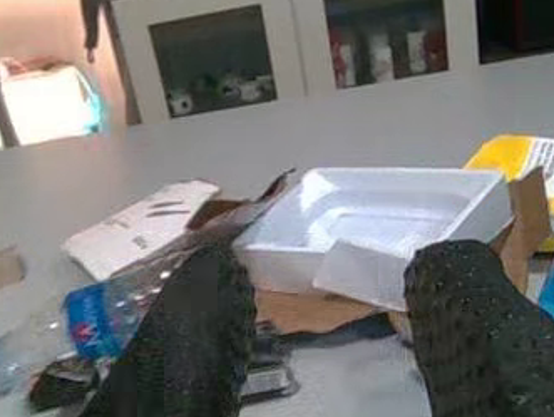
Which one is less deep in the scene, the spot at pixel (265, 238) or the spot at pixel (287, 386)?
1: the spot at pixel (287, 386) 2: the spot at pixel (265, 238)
1
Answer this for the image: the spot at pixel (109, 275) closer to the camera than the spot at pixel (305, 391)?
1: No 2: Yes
1
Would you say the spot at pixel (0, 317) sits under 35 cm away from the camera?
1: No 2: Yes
1
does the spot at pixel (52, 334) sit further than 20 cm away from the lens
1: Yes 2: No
1
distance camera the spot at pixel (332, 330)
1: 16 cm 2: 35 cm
2
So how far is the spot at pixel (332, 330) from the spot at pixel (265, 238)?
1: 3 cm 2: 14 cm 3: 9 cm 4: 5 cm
3
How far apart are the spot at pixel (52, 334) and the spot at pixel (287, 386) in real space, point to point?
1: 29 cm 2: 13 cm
2
